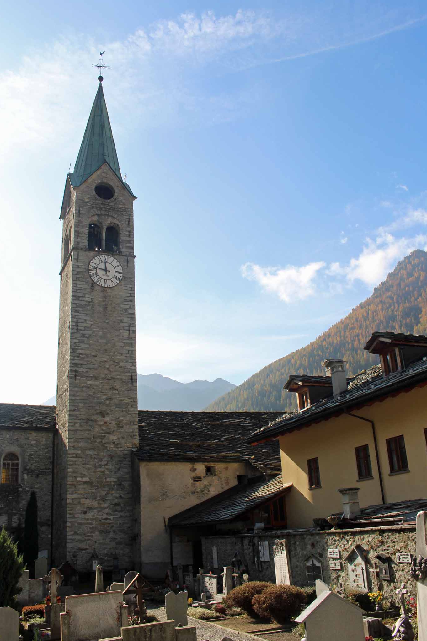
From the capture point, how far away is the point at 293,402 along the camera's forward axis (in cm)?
7801

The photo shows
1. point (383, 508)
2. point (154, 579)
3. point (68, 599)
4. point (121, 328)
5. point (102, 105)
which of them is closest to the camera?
point (68, 599)

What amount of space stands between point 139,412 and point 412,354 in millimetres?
19604

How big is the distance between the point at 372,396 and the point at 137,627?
9.96m

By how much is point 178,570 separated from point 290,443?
23.0 feet

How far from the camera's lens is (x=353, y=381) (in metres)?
22.0

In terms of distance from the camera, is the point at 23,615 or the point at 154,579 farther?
the point at 154,579

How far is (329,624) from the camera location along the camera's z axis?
7.74 metres

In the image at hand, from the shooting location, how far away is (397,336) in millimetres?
18524

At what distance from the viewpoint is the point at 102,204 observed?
33293 mm

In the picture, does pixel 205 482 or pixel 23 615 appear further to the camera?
pixel 205 482

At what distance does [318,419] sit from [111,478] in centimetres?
1236

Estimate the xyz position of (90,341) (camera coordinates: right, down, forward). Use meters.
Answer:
(-6.55, 1.11, 29.91)

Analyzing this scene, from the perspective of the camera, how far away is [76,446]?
2769 cm

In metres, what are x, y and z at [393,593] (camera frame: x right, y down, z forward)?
(4.02, 6.09, 12.61)

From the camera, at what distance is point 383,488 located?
18047mm

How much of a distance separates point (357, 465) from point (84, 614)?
1030 cm

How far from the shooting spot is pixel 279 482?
25357 mm

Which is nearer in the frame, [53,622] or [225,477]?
[53,622]

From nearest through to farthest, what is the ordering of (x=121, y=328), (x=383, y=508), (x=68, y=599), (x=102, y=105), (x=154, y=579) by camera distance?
(x=68, y=599), (x=383, y=508), (x=154, y=579), (x=121, y=328), (x=102, y=105)

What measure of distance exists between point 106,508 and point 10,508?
198 inches

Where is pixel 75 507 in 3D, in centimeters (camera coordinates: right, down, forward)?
(-653, 885, 2662)

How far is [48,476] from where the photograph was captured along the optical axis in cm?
2958
